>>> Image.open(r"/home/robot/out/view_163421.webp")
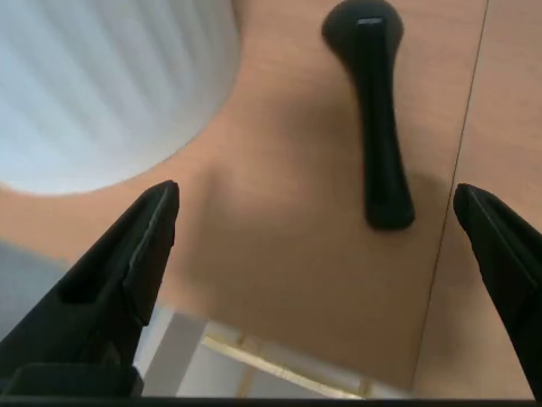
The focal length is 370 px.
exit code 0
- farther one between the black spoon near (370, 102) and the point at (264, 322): the black spoon near (370, 102)
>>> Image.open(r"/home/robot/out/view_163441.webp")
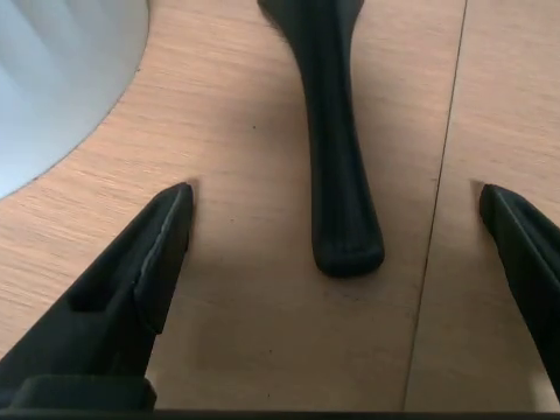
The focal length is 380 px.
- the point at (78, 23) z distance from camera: 13.0 cm
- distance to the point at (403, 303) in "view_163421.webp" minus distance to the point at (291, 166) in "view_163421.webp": -4.3 cm
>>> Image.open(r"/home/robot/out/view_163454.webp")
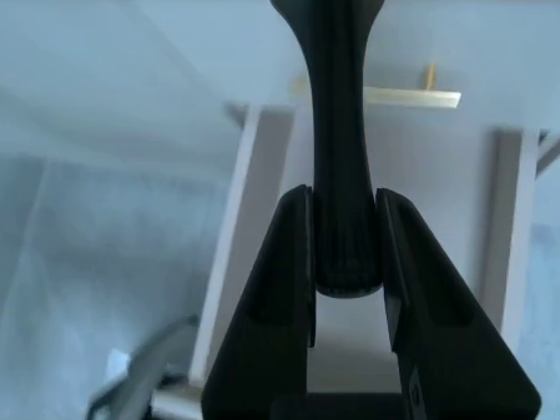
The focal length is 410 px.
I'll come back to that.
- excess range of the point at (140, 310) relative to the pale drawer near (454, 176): 59.2 cm
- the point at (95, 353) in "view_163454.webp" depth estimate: 119.9 cm
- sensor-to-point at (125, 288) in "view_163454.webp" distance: 118.6 cm
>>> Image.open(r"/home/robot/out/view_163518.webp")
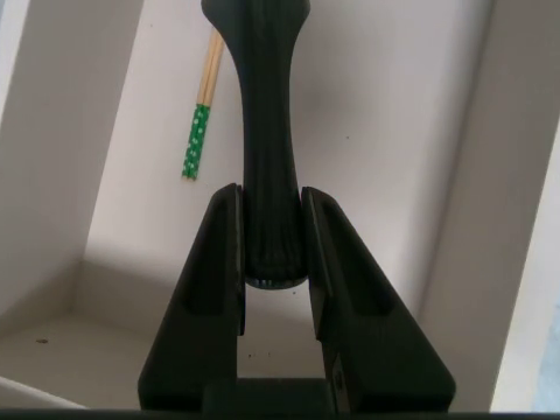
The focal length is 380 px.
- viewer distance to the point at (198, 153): 37.1 cm
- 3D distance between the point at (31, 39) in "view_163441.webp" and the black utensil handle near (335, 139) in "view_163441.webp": 9.7 cm
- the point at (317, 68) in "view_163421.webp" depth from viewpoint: 25.3 cm
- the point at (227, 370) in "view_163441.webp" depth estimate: 12.3 cm
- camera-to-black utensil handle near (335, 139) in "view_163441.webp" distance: 13.4 cm
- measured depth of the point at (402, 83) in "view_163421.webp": 24.8 cm
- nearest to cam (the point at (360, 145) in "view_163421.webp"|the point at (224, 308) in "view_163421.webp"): the point at (224, 308) in "view_163421.webp"
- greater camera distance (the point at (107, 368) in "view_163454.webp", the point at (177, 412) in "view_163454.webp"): the point at (107, 368) in "view_163454.webp"
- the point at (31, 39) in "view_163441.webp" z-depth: 11.7 cm
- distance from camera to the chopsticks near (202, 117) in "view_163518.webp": 37.0 cm
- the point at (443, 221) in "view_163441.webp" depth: 13.1 cm
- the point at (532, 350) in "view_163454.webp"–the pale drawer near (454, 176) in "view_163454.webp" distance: 55.5 cm
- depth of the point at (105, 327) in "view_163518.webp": 36.0 cm
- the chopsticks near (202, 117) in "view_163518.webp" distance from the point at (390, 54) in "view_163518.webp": 18.6 cm
